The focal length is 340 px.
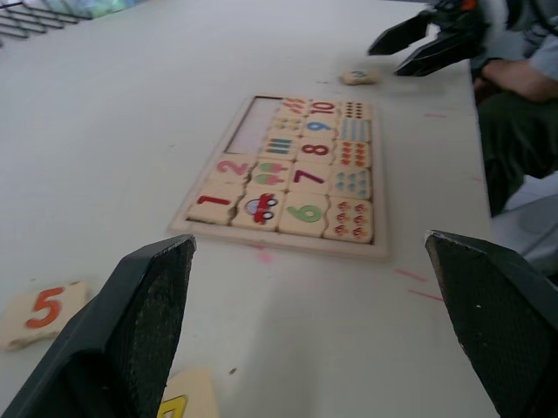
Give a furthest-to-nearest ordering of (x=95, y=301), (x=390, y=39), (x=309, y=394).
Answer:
(x=390, y=39), (x=309, y=394), (x=95, y=301)

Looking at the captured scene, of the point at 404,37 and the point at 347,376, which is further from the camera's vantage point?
the point at 404,37

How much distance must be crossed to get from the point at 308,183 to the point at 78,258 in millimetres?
146

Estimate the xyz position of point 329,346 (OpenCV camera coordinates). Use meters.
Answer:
(0.022, 0.062, 0.153)

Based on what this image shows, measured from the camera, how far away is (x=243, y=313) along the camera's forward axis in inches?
6.47

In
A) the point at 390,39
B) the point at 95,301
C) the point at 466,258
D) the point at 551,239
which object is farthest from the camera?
the point at 390,39

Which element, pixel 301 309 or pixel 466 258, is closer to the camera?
pixel 466 258

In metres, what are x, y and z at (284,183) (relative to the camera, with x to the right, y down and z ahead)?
(0.004, -0.017, 0.233)

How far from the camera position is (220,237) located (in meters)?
0.199

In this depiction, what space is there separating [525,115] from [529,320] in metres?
0.969

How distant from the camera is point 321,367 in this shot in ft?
0.478

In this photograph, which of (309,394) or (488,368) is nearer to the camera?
(488,368)

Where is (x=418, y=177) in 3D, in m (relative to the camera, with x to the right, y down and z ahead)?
(0.102, -0.023, 0.248)

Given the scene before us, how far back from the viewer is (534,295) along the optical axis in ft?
0.203

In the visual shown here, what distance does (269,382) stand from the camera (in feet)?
0.462

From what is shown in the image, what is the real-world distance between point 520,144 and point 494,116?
0.092 metres

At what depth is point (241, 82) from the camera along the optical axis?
36.9cm

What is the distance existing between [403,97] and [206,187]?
23.3 cm

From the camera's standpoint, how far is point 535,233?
1.231ft

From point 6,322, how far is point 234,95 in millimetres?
264

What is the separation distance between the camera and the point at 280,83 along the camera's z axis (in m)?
0.369

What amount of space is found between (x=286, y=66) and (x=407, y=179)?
234mm

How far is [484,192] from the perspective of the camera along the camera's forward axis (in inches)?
9.34
